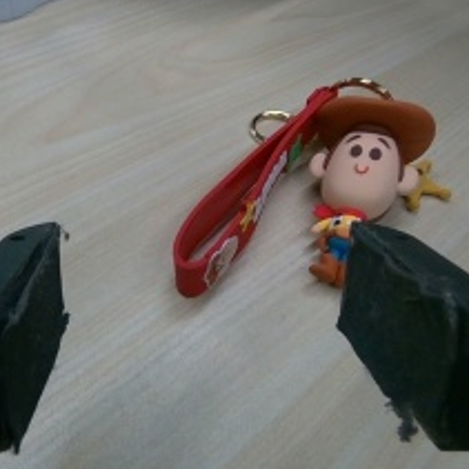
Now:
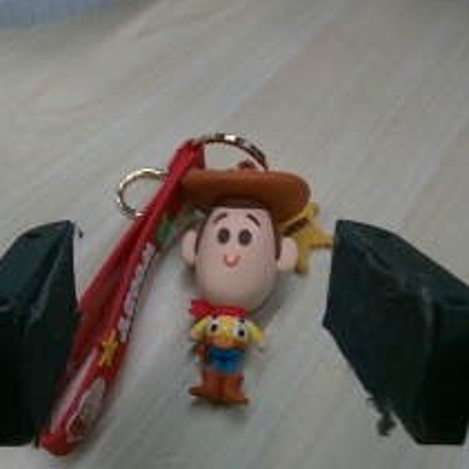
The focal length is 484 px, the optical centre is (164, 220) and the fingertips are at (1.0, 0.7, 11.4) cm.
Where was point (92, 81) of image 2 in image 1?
[231, 44]
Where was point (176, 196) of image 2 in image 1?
[311, 124]
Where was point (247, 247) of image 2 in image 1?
[377, 162]
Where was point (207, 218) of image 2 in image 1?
[340, 141]
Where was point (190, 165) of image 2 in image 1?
[326, 101]
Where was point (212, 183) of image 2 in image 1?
[350, 107]
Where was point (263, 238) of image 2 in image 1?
[391, 159]
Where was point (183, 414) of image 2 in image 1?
[299, 289]
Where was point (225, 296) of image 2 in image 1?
[351, 199]
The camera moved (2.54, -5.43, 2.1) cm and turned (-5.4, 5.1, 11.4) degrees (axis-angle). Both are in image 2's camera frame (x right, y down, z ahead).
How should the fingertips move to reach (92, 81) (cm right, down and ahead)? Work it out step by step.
Match in image 1: (231, 44)
Lens distortion: small
Corrected for the turn = (231, 44) rotated by (5.4, -5.1, -11.4) degrees = (148, -14)
Parallax in y = -14 − 81 = -95 px
Pixels from centre = -14 − 220 = -234 px
Depth = (focal length × move down − pixels from centre × move ahead) ÷ parallax = (484 × (-5.43) − (-234) × 2.1) ÷ (-95) = (-2628.12 − (-491.4)) ÷ (-95) = -2136.72 ÷ (-95) = 22.5 cm
Right of the camera = (x − centre x) × depth ÷ focal length = (92 − 164) × 22.5 ÷ 484 = -3.3 cm
Down from the camera = (y − centre y) × depth ÷ focal length = (81 − 220) × 22.5 ÷ 484 = -6.5 cm
Offset = (right, down, depth) − fingertips = (-3.3, -6.5, 22.5) − (1.0, 0.7, 11.4) = (-4.3, -7.2, 11.1) cm
Would the fingertips close on that exact spot? no
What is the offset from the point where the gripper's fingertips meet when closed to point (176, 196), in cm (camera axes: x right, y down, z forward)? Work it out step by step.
Match in image 1: (311, 124)
Lens distortion: small
Corrected for the turn = (311, 124) rotated by (5.4, -5.1, -11.4) degrees = (242, 55)
Parallax in y = 55 − 196 = -141 px
Pixels from centre = 55 − 220 = -165 px
Depth = (focal length × move down − pixels from centre × move ahead) ÷ parallax = (484 × (-5.43) − (-165) × 2.1) ÷ (-141) = (-2628.12 − (-346.5)) ÷ (-141) = -2281.62 ÷ (-141) = 16.2 cm
Right of the camera = (x − centre x) × depth ÷ focal length = (176 − 164) × 16.2 ÷ 484 = 0.4 cm
Down from the camera = (y − centre y) × depth ÷ focal length = (196 − 220) × 16.2 ÷ 484 = -0.8 cm
Offset = (right, down, depth) − fingertips = (0.4, -0.8, 16.2) − (1.0, 0.7, 11.4) = (-0.6, -1.5, 4.8) cm
Would the fingertips close on that exact spot? no
